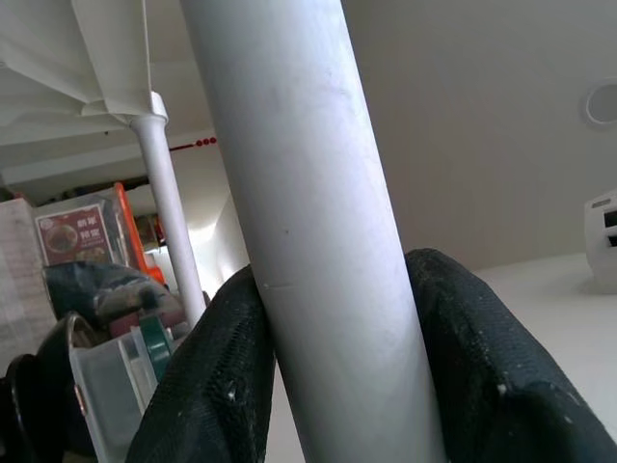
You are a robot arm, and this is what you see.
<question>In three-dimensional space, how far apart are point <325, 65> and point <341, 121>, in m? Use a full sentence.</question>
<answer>A straight line from point <325, 65> to point <341, 121> would be 0.010 m long.</answer>
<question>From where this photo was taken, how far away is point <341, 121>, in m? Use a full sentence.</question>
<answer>Point <341, 121> appears at a camera distance of 0.068 m.</answer>
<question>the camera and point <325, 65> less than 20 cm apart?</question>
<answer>yes</answer>
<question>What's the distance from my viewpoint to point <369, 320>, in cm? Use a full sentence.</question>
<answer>Relative to the camera, point <369, 320> sits at a depth of 7.0 cm.</answer>
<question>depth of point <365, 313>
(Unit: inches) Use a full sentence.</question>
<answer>Point <365, 313> is at a depth of 2.7 in.</answer>
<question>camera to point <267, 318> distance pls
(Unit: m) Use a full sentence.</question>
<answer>In this image, the depth of point <267, 318> is roughly 0.078 m.</answer>
